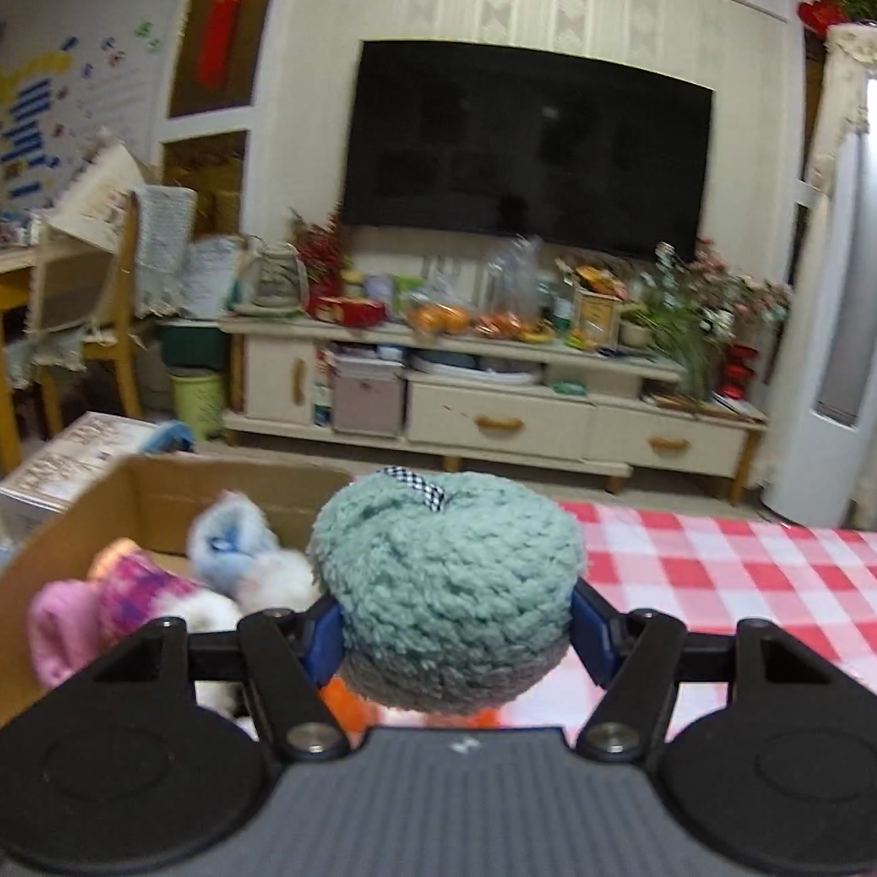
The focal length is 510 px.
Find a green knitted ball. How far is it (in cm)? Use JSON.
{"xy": [453, 599], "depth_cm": 11.6}
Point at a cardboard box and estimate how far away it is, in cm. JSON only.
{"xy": [155, 519], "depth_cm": 38.2}
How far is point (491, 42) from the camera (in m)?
1.22
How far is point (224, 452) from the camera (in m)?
1.53
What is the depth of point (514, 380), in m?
1.42
